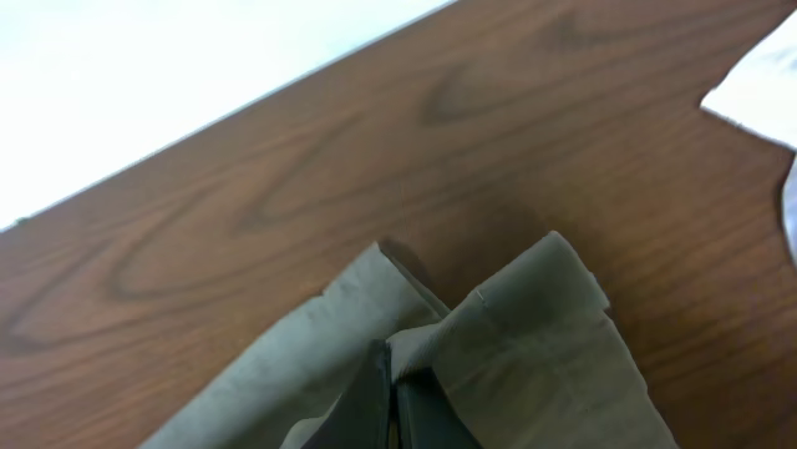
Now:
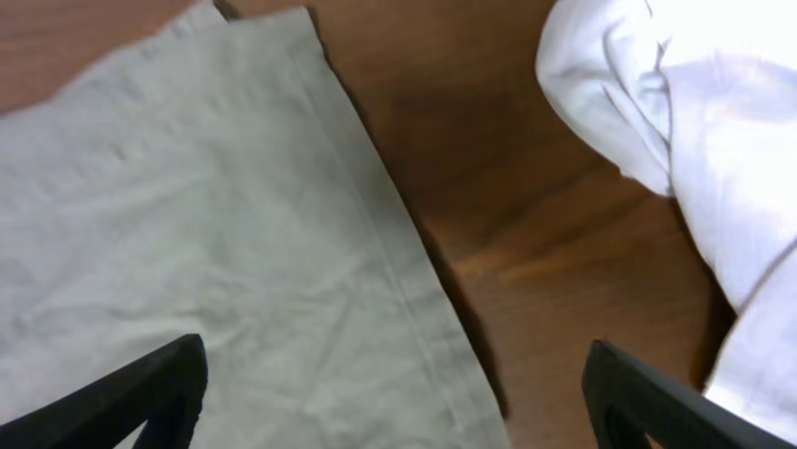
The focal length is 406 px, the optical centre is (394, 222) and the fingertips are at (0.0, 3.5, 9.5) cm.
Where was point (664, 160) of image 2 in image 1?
out of view
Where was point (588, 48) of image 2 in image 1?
out of view
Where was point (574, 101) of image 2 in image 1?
out of view
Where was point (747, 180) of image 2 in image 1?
out of view
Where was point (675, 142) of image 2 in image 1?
out of view
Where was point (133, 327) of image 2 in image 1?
out of view
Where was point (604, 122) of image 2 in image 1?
out of view
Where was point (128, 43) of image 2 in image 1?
[295, 308]
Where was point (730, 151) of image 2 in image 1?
out of view
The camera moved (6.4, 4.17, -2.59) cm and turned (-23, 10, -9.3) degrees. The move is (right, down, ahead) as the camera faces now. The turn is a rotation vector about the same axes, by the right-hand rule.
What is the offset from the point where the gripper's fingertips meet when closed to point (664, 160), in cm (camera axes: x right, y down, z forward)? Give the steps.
Same point in image 1: out of view, so can't triangulate
Estimated depth ≈ 18.3 cm
Right of the camera = (x − centre x) × depth ÷ focal length = (664 − 394) × 18.3 ÷ 406 = 12.2 cm
Down from the camera = (y − centre y) × depth ÷ focal length = (160 − 222) × 18.3 ÷ 406 = -2.8 cm
From the fingertips = (right, down, depth) − fingertips = (12.2, -2.8, 18.3) − (0.0, 3.5, 9.5) = (12.2, -6.3, 8.8) cm
Between the fingers? no
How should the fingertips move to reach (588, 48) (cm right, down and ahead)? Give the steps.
Same point in image 1: out of view, so can't triangulate
Estimated depth ≈ 19.1 cm
Right of the camera = (x − centre x) × depth ÷ focal length = (588 − 394) × 19.1 ÷ 406 = 9.1 cm
Down from the camera = (y − centre y) × depth ÷ focal length = (48 − 222) × 19.1 ÷ 406 = -8.2 cm
From the fingertips = (right, down, depth) − fingertips = (9.1, -8.2, 19.1) − (0.0, 3.5, 9.5) = (9.1, -11.7, 9.6) cm
Between the fingers? no
